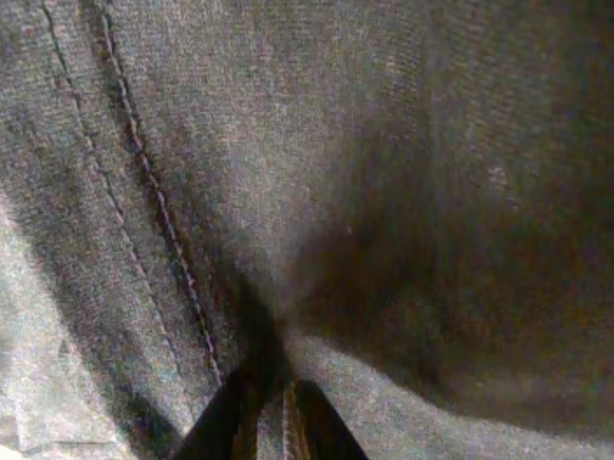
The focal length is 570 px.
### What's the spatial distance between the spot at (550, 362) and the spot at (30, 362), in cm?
16.2 centimeters

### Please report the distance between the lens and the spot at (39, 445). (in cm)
21.3 centimeters

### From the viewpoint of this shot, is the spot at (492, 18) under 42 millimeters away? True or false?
false

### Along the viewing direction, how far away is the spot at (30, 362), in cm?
18.6 centimeters

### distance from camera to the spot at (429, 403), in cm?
10.5 centimeters

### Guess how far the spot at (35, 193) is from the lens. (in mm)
119 millimeters

